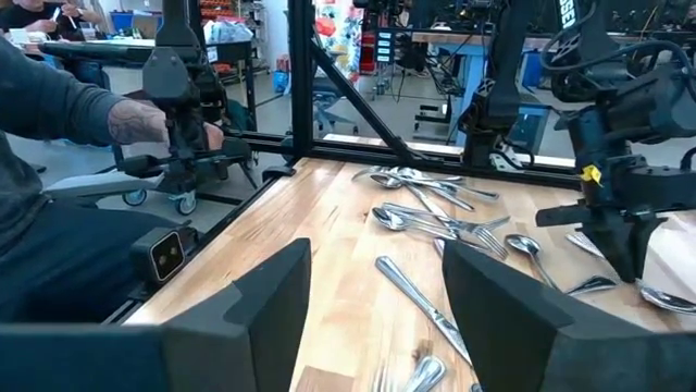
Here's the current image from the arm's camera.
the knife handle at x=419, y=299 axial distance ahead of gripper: 21.2 centimetres.
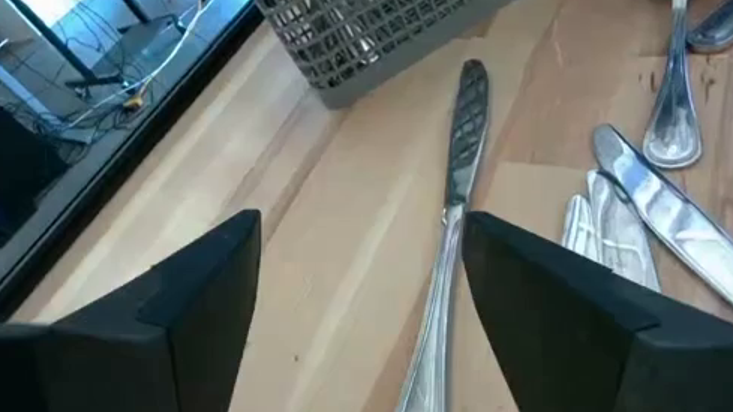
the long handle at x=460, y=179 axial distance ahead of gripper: 15.2 centimetres.
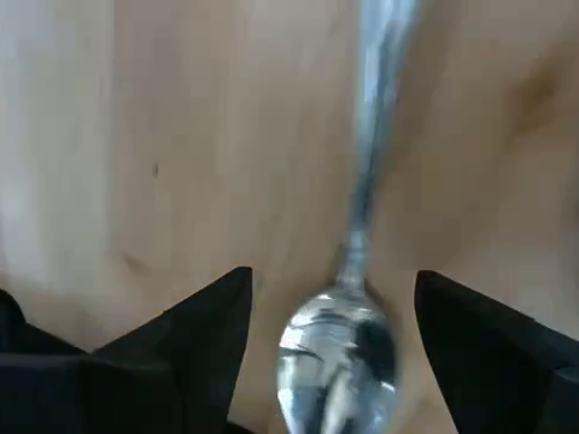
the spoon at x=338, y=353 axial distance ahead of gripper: 1.4 centimetres.
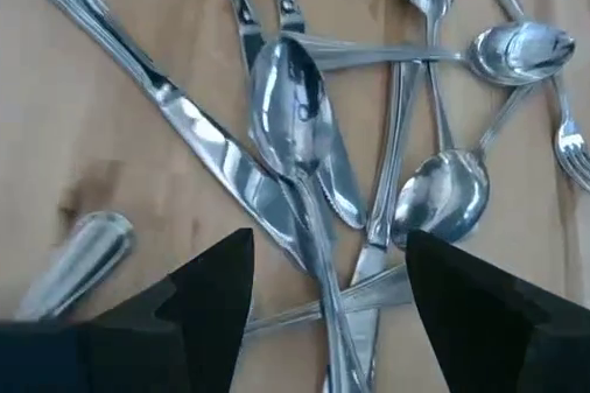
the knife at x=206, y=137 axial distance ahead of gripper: 6.4 centimetres.
